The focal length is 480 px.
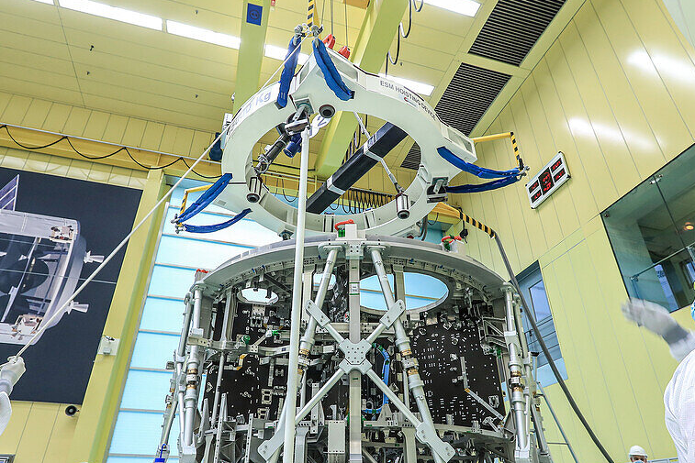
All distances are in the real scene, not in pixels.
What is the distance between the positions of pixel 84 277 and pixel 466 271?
7.84 m

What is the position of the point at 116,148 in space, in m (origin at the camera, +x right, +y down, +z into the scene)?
(-5.31, -1.87, 10.95)

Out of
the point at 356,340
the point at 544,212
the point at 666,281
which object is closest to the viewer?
the point at 356,340

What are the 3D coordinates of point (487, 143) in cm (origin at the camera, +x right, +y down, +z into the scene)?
(337, -209, 1173)

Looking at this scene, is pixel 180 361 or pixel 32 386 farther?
pixel 32 386

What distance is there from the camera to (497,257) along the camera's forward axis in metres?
10.8

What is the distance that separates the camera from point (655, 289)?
268 inches

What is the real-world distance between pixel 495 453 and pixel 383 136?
3.18 metres

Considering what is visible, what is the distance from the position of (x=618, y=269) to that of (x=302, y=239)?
7359 mm

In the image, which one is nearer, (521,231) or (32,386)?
(32,386)

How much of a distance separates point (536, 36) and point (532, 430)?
8.27 metres

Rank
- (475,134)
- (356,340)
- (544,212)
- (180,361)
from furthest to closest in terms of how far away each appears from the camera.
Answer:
(475,134)
(544,212)
(180,361)
(356,340)

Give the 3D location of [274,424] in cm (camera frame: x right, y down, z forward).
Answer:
(-64, 170, 409)

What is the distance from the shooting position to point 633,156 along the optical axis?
7.58 meters

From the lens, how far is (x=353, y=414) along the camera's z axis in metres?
3.54

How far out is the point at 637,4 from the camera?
8040 mm

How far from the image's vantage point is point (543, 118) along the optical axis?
9.91m

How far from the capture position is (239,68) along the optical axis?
884cm

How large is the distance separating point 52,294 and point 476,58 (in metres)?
9.71

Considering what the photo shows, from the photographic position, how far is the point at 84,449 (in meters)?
7.64

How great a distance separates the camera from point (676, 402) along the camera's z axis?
1.97 meters

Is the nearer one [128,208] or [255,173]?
[255,173]

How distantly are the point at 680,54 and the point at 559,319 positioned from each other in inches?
174
